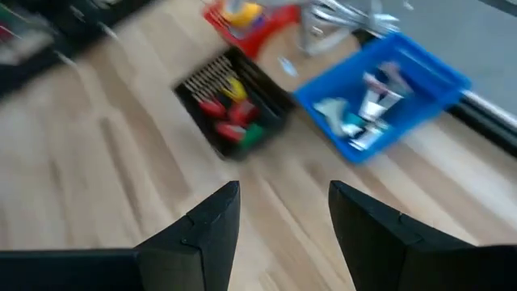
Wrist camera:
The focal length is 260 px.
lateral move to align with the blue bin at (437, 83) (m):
right: 0.192
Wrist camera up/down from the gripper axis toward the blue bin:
up
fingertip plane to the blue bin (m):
0.213
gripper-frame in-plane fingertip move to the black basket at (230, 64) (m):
left: 0.060, up: 0.032
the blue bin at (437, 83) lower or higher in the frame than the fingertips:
higher
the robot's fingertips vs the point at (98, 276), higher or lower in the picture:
higher
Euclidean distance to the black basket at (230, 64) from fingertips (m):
0.322
